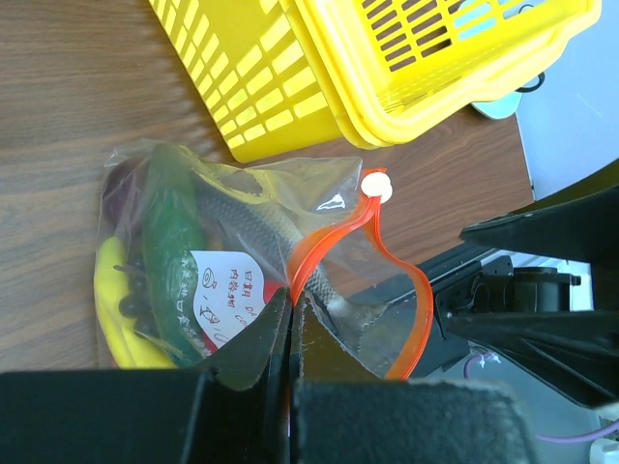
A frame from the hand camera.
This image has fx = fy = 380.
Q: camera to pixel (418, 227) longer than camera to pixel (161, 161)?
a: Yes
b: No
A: a: Yes
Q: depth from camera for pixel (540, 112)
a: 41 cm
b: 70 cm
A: b: 70 cm
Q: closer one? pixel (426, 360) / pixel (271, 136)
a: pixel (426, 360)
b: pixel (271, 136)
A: b: pixel (271, 136)
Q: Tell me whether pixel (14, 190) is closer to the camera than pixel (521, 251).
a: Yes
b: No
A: b: No
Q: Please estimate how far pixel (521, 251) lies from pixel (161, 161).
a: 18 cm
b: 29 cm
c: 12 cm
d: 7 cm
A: b: 29 cm
